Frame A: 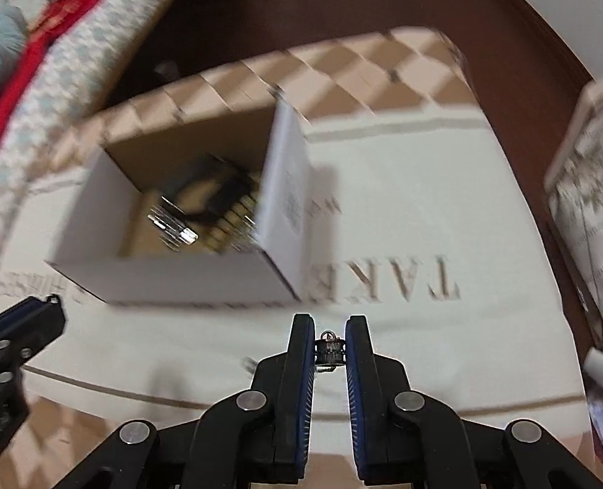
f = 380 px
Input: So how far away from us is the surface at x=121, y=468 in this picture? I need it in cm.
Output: 5.4 cm
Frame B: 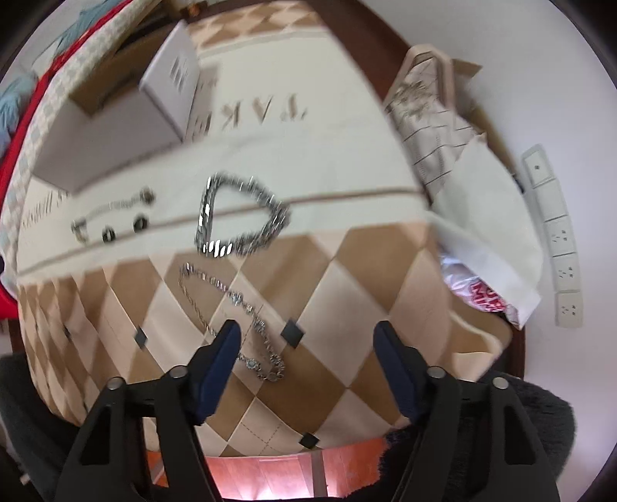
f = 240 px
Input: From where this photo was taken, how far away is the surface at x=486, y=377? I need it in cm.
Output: 15.2 cm
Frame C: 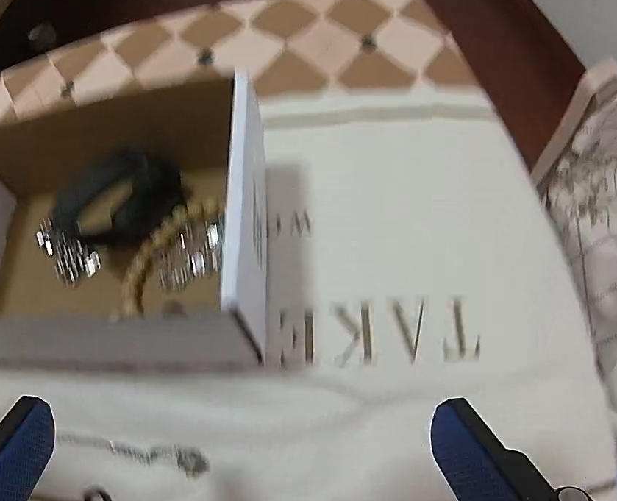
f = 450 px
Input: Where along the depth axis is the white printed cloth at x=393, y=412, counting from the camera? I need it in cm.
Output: 19.1 cm
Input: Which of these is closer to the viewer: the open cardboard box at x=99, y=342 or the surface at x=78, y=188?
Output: the open cardboard box at x=99, y=342
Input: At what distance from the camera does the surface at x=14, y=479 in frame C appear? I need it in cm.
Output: 7.2 cm
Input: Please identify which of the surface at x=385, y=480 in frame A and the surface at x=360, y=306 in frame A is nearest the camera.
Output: the surface at x=385, y=480 in frame A
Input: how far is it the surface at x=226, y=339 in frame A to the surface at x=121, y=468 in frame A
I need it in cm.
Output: 19.8 cm
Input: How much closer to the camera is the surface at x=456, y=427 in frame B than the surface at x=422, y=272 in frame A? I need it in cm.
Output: 19.0 cm
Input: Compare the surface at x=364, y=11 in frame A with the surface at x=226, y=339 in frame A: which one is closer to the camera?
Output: the surface at x=226, y=339 in frame A
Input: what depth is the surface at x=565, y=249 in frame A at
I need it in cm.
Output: 52.2 cm
